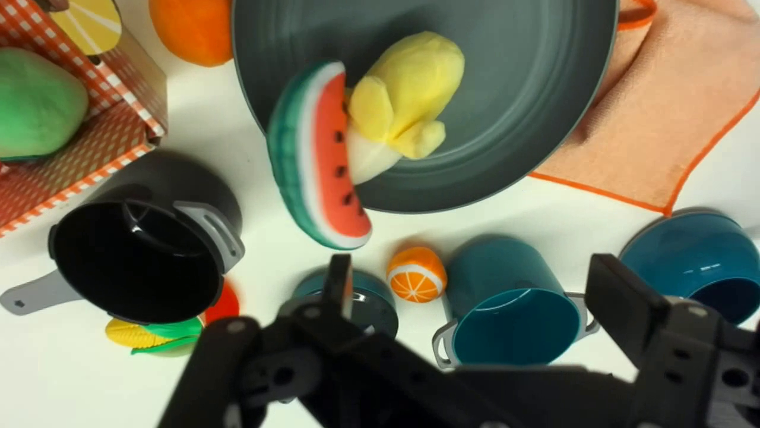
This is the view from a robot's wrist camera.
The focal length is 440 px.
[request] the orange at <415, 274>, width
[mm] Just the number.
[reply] 52
